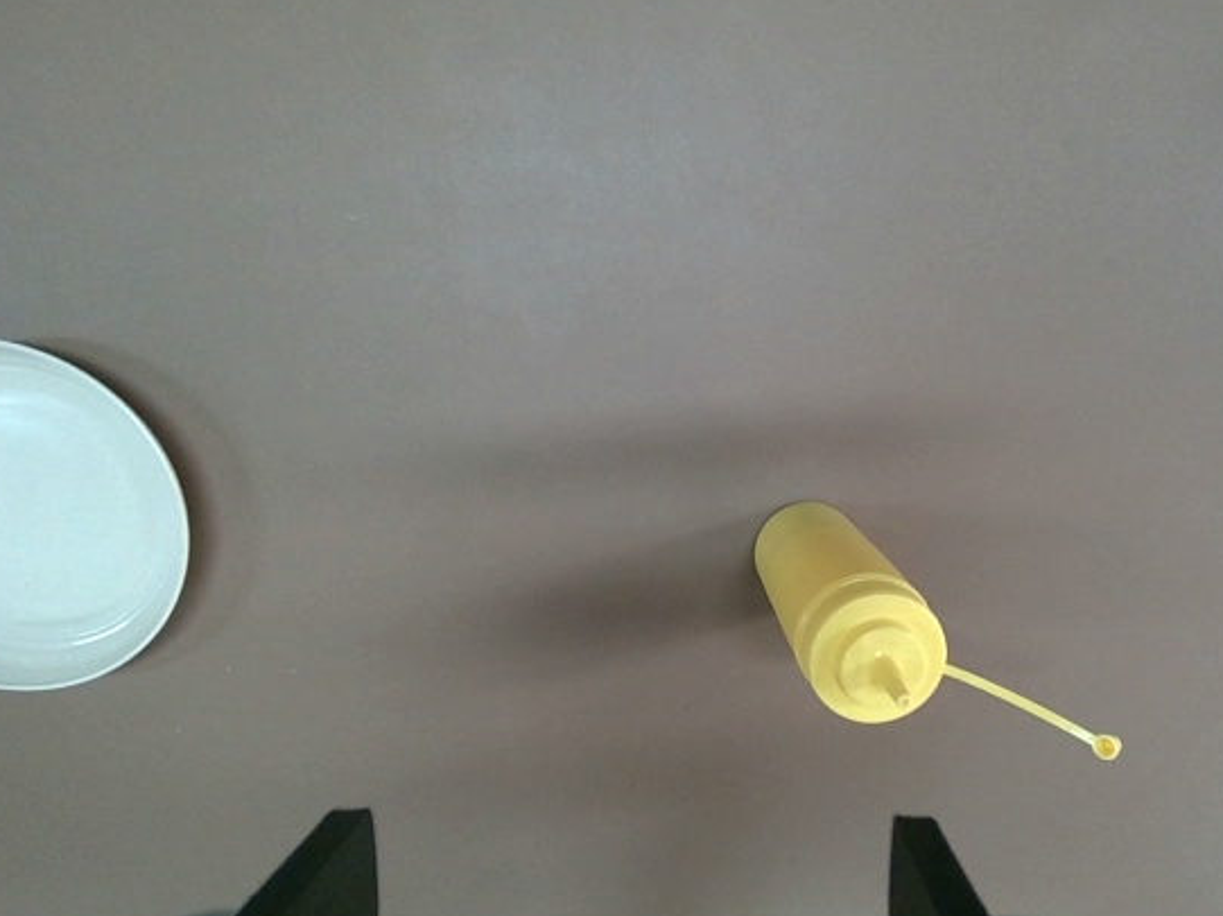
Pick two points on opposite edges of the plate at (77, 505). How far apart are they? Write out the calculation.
Real size: about 18.2 cm
Opposite edges: (80, 369), (80, 681)
Apparent size = 681 - 369 = 312 px
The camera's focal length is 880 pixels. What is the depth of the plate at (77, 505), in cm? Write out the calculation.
Distance from the camera = focal length * real size / apparent size = 880 * 18.2 / 312 = 51.3 cm
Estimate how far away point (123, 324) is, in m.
0.477
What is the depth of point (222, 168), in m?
0.462
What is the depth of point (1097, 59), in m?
0.479
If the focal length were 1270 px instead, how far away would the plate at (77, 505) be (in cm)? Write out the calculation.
Distance from the camera = focal length * real size / apparent size = 1270 * 18.2 / 312 = 74.1 cm
